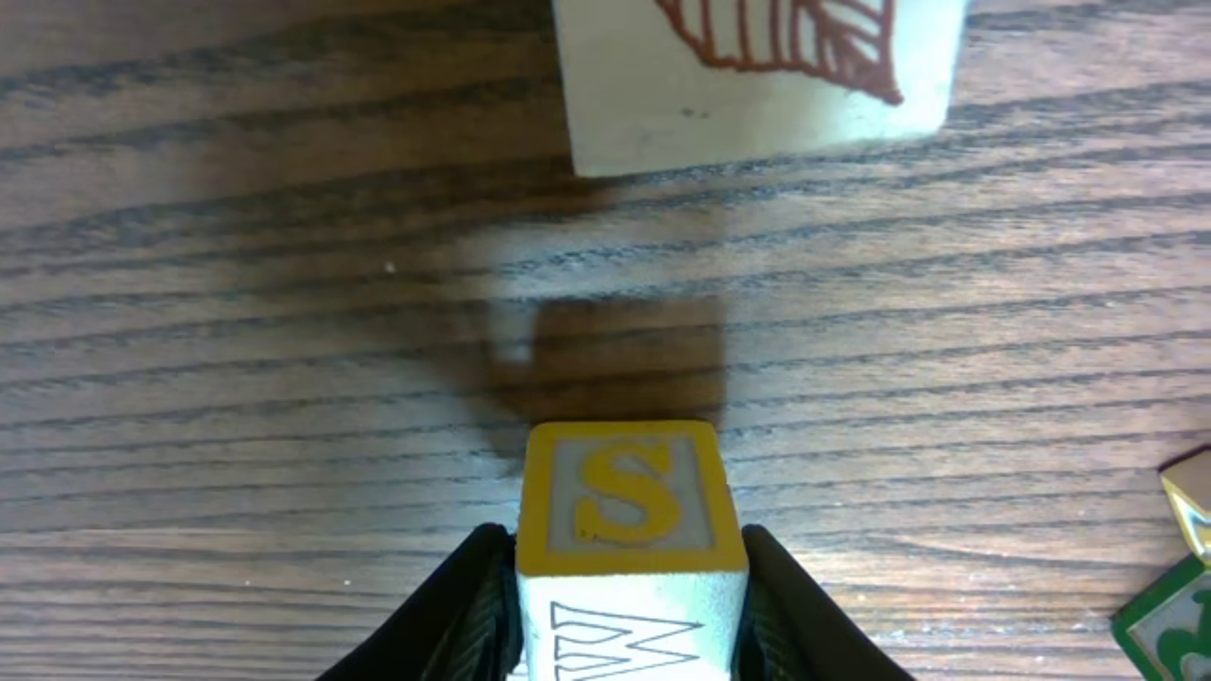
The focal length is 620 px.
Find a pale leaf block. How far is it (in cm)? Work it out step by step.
Location: (757, 78)
Edges: (564, 88), (952, 88)
Span in the image = 952 - 564 = 388 px
Physical span: about 3.0 cm
Distance = focal length * physical span / span in the image = 620 * 3.0 / 388 = 4.8 cm
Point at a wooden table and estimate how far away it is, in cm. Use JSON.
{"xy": [229, 381], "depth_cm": 9.5}
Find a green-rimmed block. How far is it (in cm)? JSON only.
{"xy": [1177, 615], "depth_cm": 12.7}
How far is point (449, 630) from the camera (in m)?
0.063
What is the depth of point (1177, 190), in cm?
8.5
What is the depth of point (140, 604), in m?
0.122
